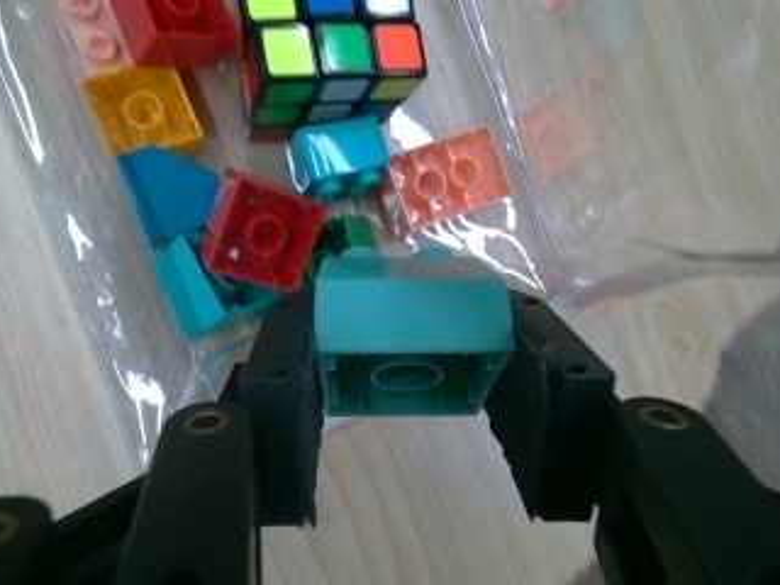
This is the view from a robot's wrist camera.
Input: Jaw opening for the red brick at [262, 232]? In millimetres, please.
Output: around 35 millimetres
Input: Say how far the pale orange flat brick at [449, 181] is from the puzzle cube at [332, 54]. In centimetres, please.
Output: around 7 centimetres
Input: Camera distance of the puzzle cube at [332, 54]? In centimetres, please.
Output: around 16 centimetres
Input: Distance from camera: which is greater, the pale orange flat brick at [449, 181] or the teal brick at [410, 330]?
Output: the pale orange flat brick
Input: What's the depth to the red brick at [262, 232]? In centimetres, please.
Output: around 17 centimetres
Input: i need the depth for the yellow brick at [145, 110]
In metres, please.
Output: around 0.19 metres
